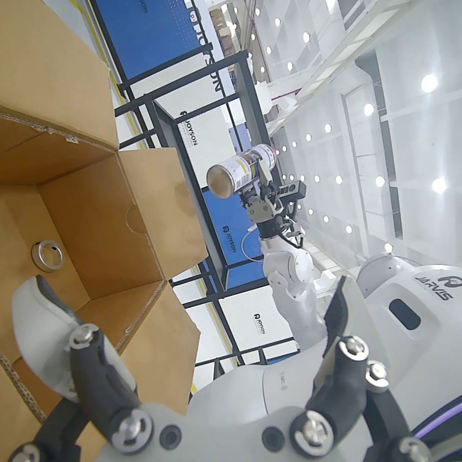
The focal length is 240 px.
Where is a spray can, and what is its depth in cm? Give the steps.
Pixel: (226, 177)
Edges: (232, 157), (249, 182)
Size in the image = sqrt((249 - 232)^2 + (182 - 157)^2) = 30 px
Actual size: about 5.7 cm
Distance = focal length * actual size / size in the image = 240 * 5.7 / 30 = 45.6 cm
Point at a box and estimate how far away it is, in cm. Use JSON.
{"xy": [17, 160], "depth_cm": 27.2}
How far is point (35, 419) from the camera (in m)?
0.14
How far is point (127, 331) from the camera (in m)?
0.29
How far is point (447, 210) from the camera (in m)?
4.23
